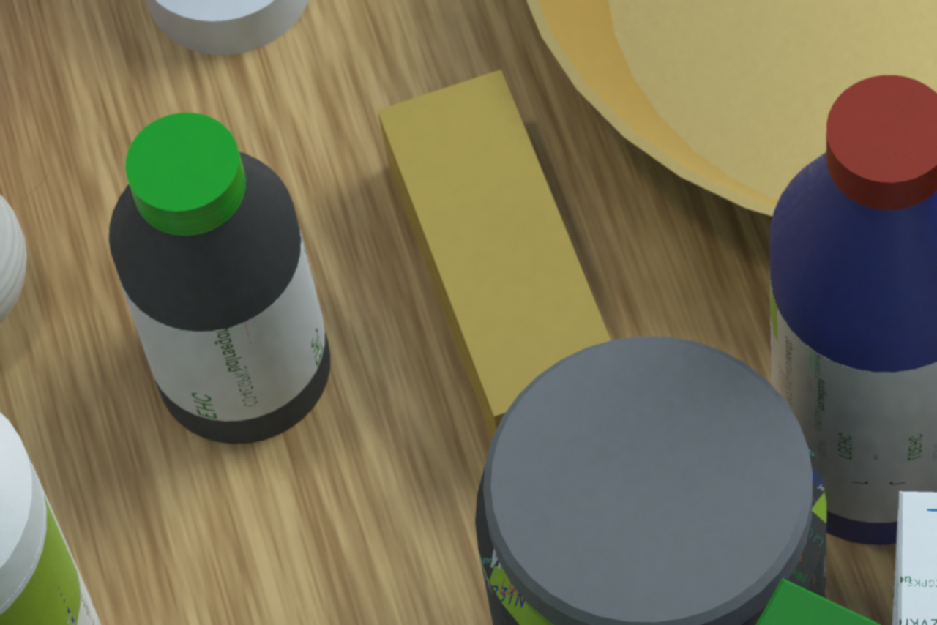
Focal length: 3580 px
Question: What is the distance between the camera and the bottle at pixel (862, 304)? Round it.
Answer: 0.88 metres

Question: Report the depth value at the block at pixel (490, 236). Round it.
Answer: 1.01 metres

Question: From where this photo was taken, how far away is the spot at pixel (457, 102)? Round it.
Answer: 1.04 metres

Question: If I'm looking through this camera, how far away is the spot at pixel (637, 326)? Round it.
Answer: 1.03 metres

Question: distance from the spot at pixel (258, 210) to the bottle at pixel (862, 304)? Round it.
Answer: 0.17 metres

Question: how far away is the jar at pixel (648, 492) from the camera in this shot
Round it.
Answer: 0.87 metres

Question: depth of the spot at pixel (804, 3)
Round it.
Answer: 1.07 metres

